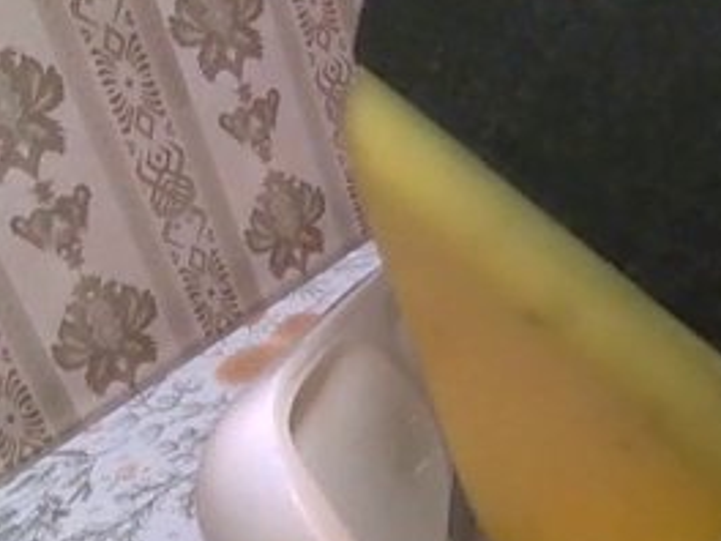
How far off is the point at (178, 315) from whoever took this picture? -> About 67.6 cm.
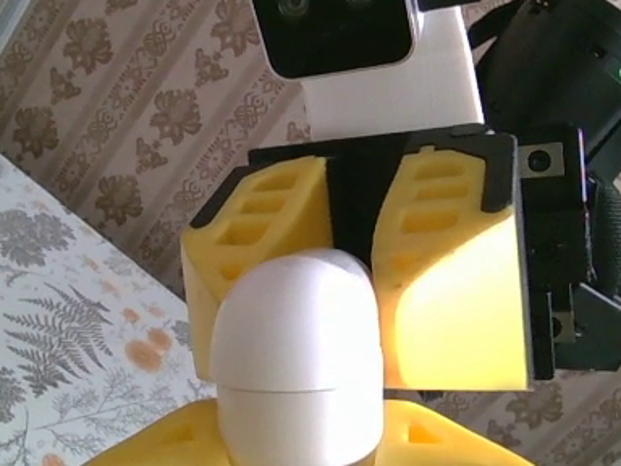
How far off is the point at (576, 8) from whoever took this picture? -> About 21.9 cm.
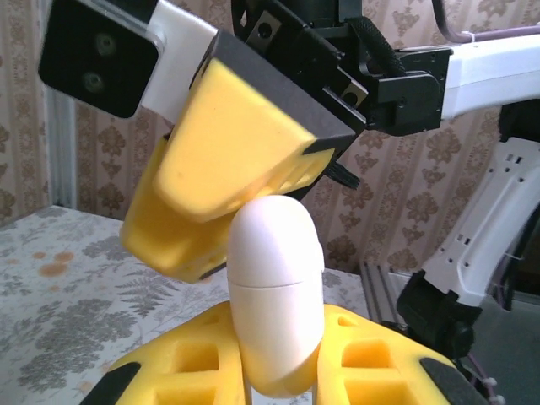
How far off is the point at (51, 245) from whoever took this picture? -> About 59.3 cm.
